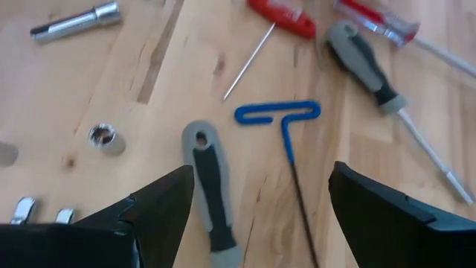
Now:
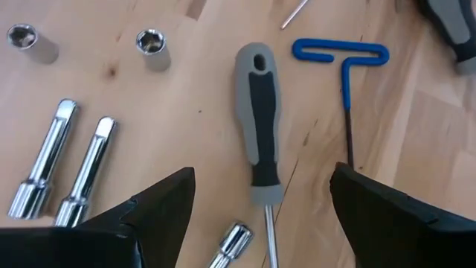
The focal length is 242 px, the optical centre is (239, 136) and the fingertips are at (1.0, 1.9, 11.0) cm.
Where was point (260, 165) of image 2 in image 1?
[215, 231]
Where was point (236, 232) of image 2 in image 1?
out of view
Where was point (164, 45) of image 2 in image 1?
[115, 135]
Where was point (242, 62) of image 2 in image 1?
[186, 139]
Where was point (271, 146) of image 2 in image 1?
[222, 212]
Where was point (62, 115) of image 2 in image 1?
[20, 214]
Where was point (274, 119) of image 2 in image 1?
[221, 188]
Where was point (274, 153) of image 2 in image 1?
[225, 218]
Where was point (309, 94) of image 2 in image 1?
[256, 154]
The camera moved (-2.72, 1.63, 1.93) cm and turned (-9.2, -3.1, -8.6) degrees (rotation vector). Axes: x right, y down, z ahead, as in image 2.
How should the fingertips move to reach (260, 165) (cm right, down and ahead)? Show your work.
In image 1: (215, 231)
Lens distortion: small
Without the rotation = (215, 231) rotated by (9.2, 3.1, 8.6) degrees = (219, 185)
Parallax in x = 219 - 260 = -41 px
Pixels from centre = 219 - 239 = -20 px
Depth = (focal length * move right - pixels from centre * move ahead) / parallax = (242 * (-2.72) - (-20) * 1.93) / (-41) = (-658.24 - (-38.6)) / (-41) = -619.64 / (-41) = 15.1 cm
Right of the camera = (x - centre x) * depth / focal length = (260 - 239) * 15.1 / 242 = 1.3 cm
Down from the camera = (y - centre y) * depth / focal length = (165 - 136) * 15.1 / 242 = 1.8 cm
From the fingertips = (right, down, depth) - fingertips = (1.3, 1.8, 15.1) - (1.0, 1.9, 11.0) = (0.3, -0.1, 4.1) cm
Would the fingertips close on that exact spot? no
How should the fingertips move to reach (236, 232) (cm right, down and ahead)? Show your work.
In image 1: out of view, so can't triangulate
Depth by eye ≈ 14.6 cm
Right of the camera = (x - centre x) * depth / focal length = (236 - 239) * 14.6 / 242 = -0.2 cm
Down from the camera = (y - centre y) * depth / focal length = (232 - 136) * 14.6 / 242 = 5.8 cm
From the fingertips = (right, down, depth) - fingertips = (-0.2, 5.8, 14.6) - (1.0, 1.9, 11.0) = (-1.2, 3.9, 3.6) cm
Would the fingertips close on that exact spot? no
